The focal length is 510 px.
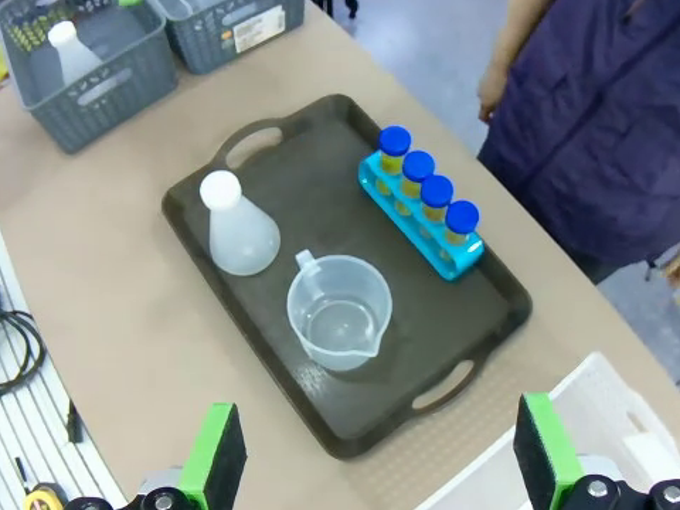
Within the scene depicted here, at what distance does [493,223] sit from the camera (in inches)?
24.64

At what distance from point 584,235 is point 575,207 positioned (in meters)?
0.06

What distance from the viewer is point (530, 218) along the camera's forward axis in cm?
62.7

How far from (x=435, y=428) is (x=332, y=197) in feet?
0.99

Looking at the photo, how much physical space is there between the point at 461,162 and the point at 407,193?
0.13 metres

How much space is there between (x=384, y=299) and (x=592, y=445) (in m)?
0.30

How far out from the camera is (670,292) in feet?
5.02

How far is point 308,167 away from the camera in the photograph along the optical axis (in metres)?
0.65

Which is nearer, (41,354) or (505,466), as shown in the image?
(505,466)

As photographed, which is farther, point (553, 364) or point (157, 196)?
point (157, 196)

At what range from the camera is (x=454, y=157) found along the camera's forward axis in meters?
0.66

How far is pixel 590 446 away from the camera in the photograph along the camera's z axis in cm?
50.5

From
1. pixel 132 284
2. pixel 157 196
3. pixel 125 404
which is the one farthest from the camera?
pixel 157 196

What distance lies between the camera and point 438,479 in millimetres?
510

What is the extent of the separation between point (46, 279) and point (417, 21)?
73.69 inches

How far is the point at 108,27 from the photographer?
77.1 cm

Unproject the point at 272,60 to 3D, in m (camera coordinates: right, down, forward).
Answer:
(-0.104, -0.293, 0.734)

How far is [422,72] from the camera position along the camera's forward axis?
6.203 feet

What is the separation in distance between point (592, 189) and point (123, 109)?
2.163ft

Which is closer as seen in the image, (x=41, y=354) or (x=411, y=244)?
(x=411, y=244)

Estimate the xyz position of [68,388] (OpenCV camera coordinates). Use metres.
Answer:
(-0.329, 0.159, 0.547)

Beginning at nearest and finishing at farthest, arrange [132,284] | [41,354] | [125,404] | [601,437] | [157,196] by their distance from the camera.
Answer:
[601,437], [125,404], [132,284], [157,196], [41,354]

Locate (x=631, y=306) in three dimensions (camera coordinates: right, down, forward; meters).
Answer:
(0.969, 0.171, 1.519)
